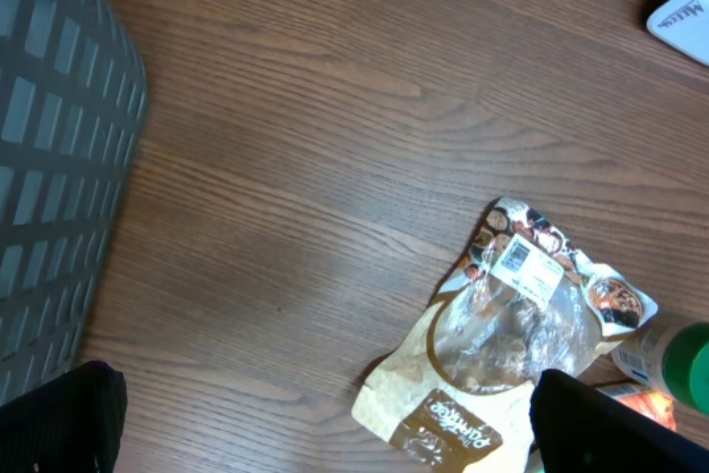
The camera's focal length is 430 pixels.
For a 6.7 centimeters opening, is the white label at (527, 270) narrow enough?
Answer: yes
